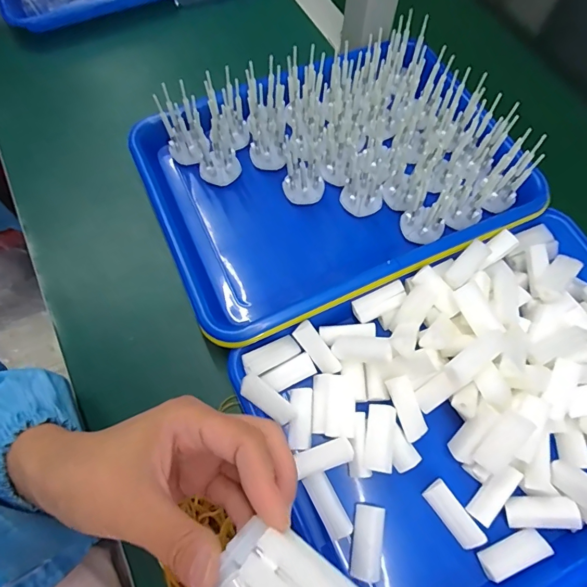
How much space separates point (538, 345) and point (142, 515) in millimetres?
292

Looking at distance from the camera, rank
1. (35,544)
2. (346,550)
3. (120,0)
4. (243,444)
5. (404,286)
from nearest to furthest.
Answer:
(243,444) < (35,544) < (346,550) < (404,286) < (120,0)

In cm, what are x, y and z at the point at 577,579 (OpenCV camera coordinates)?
(18.2, 18.4, 26.7)

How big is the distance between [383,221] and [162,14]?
412mm

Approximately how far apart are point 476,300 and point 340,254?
0.120m

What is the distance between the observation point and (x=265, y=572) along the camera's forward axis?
0.172m

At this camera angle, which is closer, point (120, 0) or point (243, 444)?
point (243, 444)

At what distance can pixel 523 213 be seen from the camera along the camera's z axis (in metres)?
0.367

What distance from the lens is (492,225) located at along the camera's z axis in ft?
1.177

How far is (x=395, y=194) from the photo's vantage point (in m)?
0.385

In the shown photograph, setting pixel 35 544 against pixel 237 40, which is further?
pixel 237 40

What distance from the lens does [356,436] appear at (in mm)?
305

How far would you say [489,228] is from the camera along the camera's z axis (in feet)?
1.175

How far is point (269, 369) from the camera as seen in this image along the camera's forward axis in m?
0.326

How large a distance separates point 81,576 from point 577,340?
0.372m

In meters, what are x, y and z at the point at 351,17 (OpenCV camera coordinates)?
(0.063, -0.298, 0.450)

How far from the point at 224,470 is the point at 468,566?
0.193 meters

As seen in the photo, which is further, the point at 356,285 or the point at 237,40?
the point at 237,40

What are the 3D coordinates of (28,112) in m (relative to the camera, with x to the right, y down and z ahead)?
(-0.335, -0.229, 0.526)

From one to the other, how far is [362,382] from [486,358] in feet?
0.303

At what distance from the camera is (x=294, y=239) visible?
0.387 m

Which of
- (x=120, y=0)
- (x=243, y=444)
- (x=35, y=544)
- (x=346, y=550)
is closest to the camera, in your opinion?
(x=243, y=444)

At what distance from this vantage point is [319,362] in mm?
330
